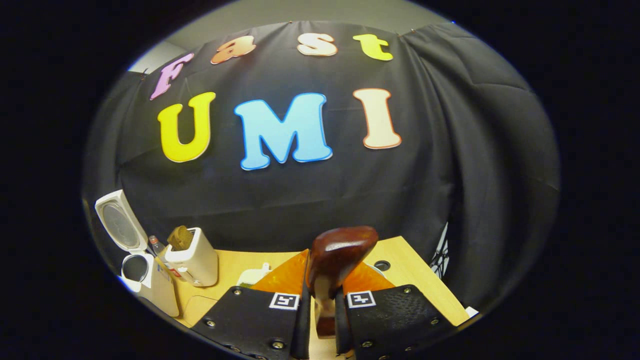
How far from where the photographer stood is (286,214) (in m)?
0.604

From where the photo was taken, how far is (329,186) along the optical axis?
598 millimetres

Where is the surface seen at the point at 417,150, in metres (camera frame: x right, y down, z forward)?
(0.398, -0.154, 0.565)

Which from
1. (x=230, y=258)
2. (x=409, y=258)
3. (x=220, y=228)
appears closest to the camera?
(x=409, y=258)

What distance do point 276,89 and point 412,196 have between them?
28.84 inches

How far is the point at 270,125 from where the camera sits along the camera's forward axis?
52.8 centimetres

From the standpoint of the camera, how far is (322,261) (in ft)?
0.220

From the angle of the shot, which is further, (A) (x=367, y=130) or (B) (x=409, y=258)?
(A) (x=367, y=130)

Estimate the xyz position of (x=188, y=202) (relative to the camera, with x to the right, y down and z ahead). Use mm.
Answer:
(-582, 92, 519)

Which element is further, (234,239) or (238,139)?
(234,239)

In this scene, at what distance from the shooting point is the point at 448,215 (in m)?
0.549

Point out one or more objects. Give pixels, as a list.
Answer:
- white toaster (192, 262)
- cooker (142, 275)

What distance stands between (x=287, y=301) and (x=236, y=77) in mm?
746

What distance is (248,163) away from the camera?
21.47 inches

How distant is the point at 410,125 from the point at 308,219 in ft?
2.027

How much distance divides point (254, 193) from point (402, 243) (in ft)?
1.966

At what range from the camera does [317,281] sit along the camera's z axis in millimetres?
74

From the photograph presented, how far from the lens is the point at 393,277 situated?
1.174 ft
